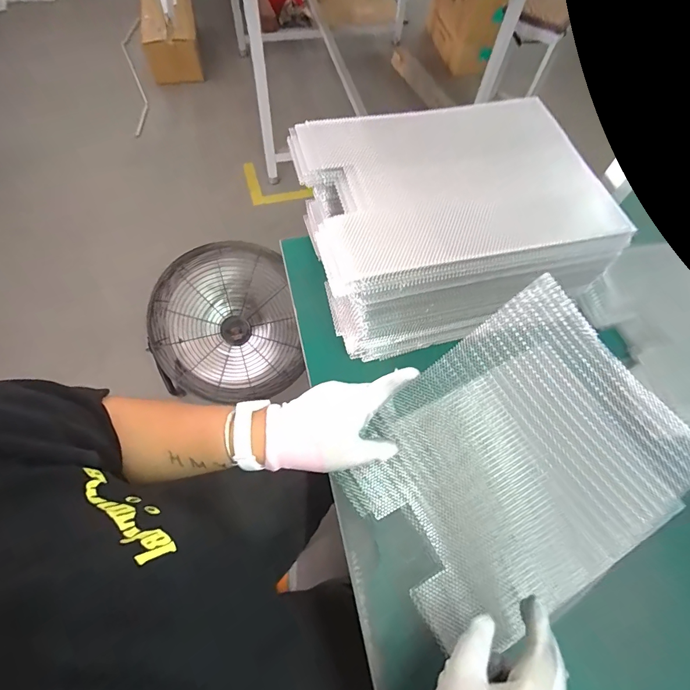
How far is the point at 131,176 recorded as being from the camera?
171.8 cm

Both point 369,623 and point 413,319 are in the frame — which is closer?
point 369,623

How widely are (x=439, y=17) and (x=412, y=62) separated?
13.36 inches

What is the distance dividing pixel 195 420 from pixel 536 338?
36.4 centimetres

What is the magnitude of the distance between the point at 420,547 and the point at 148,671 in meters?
0.398

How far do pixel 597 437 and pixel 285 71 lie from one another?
240.0cm

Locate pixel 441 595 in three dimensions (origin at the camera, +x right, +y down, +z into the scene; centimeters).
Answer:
(10.0, 26.0, 40.0)

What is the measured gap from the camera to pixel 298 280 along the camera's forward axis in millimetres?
1079

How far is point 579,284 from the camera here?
0.522 meters

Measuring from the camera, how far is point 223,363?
1.042 m

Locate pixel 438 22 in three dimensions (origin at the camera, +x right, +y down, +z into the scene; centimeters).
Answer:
(50.6, -174.9, 209.1)

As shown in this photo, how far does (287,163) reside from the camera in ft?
5.318

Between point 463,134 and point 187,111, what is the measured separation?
181.0cm

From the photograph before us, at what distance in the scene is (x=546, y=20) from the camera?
1417 mm

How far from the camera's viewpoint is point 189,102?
185.0 centimetres

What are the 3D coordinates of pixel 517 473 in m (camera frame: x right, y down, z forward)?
(0.185, 0.138, 0.414)

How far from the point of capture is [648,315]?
523mm

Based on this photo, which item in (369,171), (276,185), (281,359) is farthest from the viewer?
(276,185)

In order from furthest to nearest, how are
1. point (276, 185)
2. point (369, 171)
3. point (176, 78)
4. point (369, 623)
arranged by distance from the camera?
point (176, 78), point (276, 185), point (369, 171), point (369, 623)

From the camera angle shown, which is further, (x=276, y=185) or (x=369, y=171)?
(x=276, y=185)

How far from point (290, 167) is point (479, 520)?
155.0 cm

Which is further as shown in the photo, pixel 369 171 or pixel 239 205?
pixel 239 205

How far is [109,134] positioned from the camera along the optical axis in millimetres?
1711
